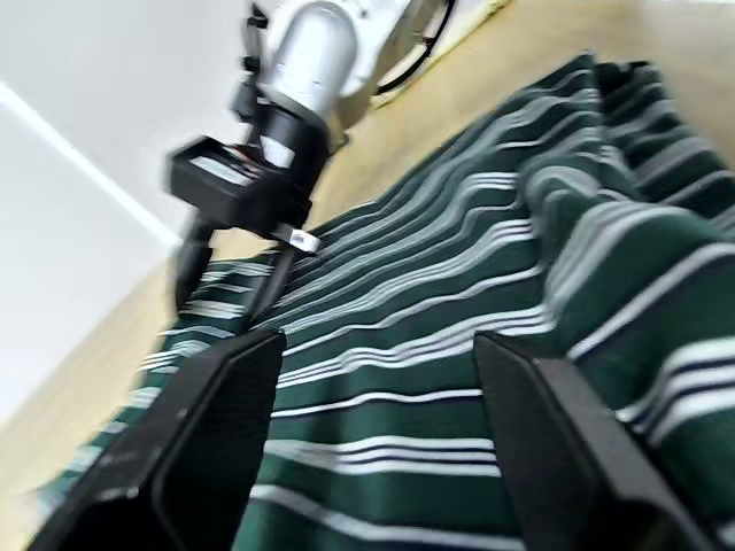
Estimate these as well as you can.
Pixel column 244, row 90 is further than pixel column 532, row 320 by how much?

The distance from the camera to pixel column 244, row 90 minus the distance to pixel column 532, row 320 comes out to 0.097 m.

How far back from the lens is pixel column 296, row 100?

The range from the camera to pixel column 296, row 100 is 0.199 m.

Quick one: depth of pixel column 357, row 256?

Measured from the camera, pixel column 357, row 256 is 0.237 m away.

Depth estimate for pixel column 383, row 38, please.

Measured from the camera, pixel column 383, row 38 is 0.195 m away.

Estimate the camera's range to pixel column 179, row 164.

The photo places pixel column 179, row 164 at a depth of 0.194 m.

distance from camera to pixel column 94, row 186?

The distance from the camera to pixel column 94, row 186 is 0.787 m.

